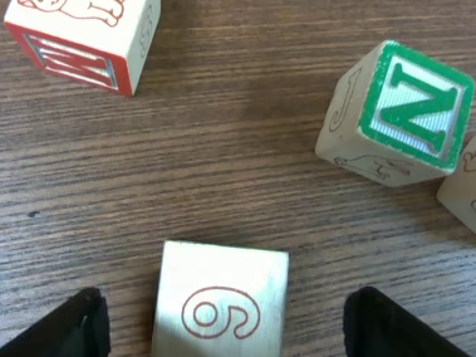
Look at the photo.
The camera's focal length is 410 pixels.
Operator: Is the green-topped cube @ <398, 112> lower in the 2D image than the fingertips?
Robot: no
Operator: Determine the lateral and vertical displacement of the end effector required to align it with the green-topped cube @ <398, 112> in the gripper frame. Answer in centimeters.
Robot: right 4.5, up 3.6
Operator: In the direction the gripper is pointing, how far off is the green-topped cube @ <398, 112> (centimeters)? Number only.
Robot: 3.4
